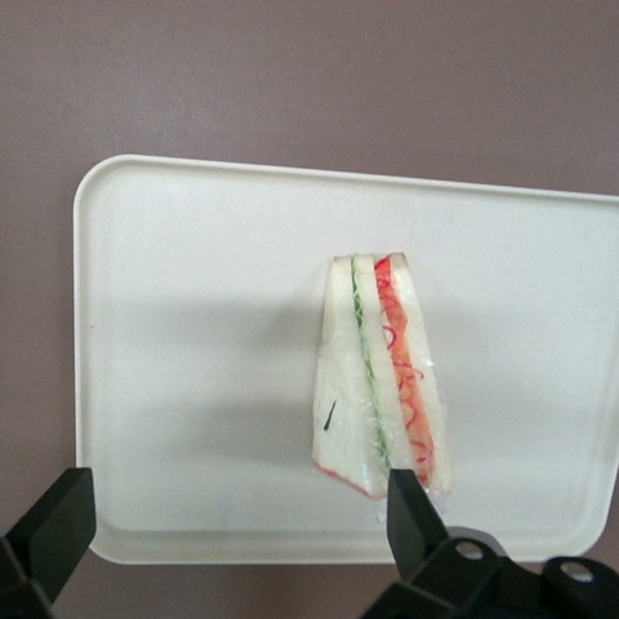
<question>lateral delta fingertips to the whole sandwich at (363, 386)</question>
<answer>right: 2.2 inches</answer>
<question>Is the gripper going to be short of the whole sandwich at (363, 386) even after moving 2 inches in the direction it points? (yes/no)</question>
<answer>yes</answer>
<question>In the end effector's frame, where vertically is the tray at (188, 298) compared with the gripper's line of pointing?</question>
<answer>up: 1.5 inches</answer>
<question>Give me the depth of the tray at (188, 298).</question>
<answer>approx. 12.5 inches</answer>
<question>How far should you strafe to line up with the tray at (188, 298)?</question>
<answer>left: 1.8 inches</answer>
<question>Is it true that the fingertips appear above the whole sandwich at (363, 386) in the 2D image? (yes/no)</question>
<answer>no</answer>
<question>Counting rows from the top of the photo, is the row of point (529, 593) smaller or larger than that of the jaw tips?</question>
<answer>larger</answer>
